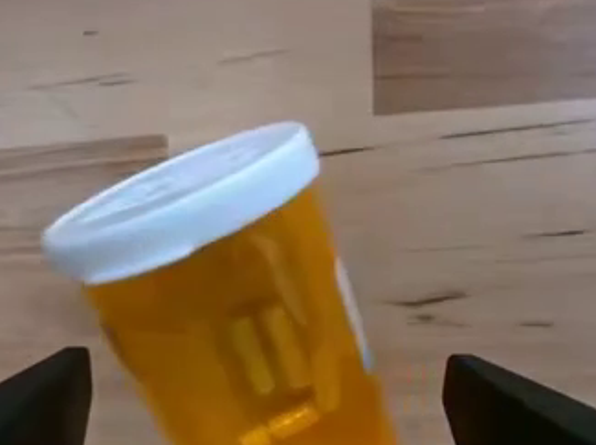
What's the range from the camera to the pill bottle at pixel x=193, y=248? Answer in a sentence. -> Its depth is about 0.082 m.
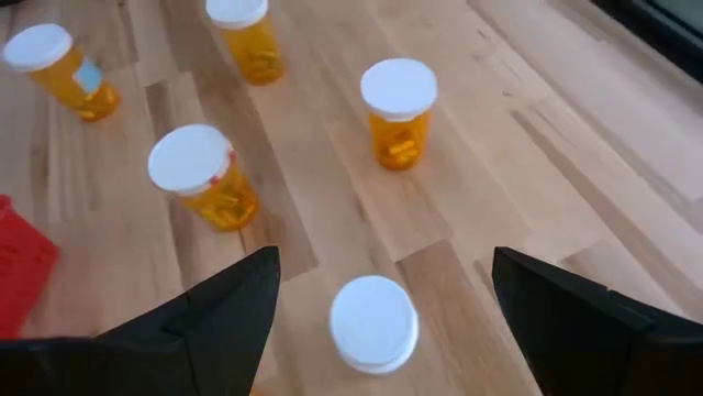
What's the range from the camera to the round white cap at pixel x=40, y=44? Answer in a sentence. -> Its depth is about 0.262 m.
